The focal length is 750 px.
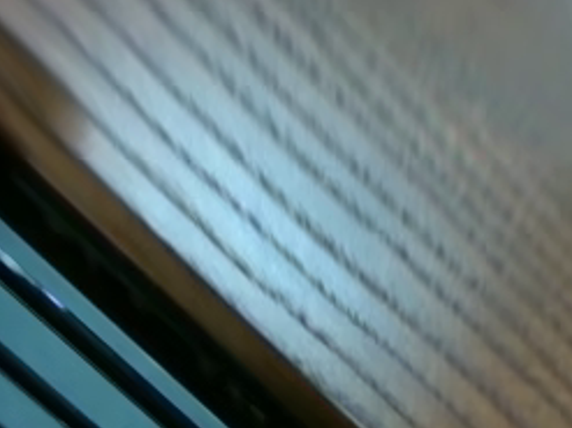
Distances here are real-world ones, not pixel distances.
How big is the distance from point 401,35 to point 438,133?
0.02m

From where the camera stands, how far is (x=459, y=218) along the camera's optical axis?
16.0 centimetres

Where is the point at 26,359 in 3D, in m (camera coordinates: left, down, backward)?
(0.059, 0.034, -0.183)

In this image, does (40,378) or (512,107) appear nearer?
(512,107)

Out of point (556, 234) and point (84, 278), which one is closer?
point (556, 234)

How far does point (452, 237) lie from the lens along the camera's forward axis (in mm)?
162

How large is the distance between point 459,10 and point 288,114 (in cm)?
4.2

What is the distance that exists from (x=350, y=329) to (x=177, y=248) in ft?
0.15

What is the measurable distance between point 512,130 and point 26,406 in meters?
0.13

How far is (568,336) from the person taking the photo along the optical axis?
0.16 meters

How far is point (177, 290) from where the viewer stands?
0.19m

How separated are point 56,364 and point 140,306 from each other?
0.90 inches

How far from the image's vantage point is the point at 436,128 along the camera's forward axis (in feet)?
0.51

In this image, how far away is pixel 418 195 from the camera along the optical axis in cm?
16.1

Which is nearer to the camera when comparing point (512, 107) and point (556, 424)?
point (512, 107)

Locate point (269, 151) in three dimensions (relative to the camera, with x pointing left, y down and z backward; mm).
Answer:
(3, -13, -168)

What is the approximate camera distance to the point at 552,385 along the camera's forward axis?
0.17 meters

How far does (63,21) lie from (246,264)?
0.07m

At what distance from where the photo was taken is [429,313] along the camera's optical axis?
170mm

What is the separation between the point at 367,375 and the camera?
0.18 m

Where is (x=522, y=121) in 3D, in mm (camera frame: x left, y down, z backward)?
(-48, -19, -149)
